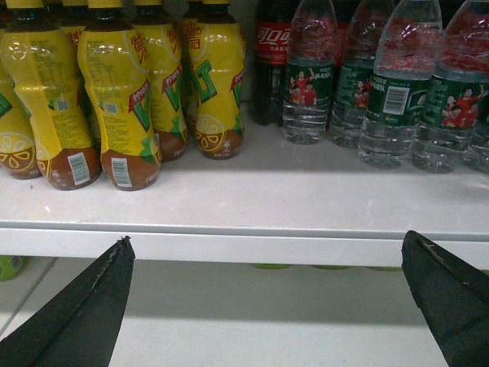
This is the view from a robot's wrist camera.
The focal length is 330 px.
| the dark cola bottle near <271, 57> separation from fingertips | 43.2 centimetres |
